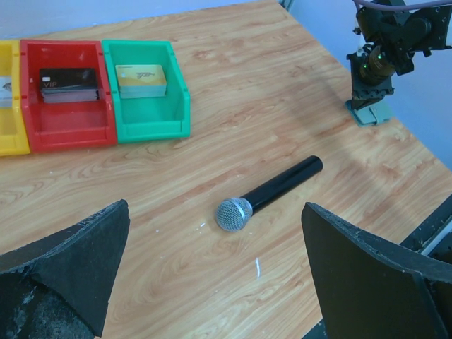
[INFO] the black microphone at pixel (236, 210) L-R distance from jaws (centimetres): right 2.7
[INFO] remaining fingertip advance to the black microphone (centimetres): 15.8
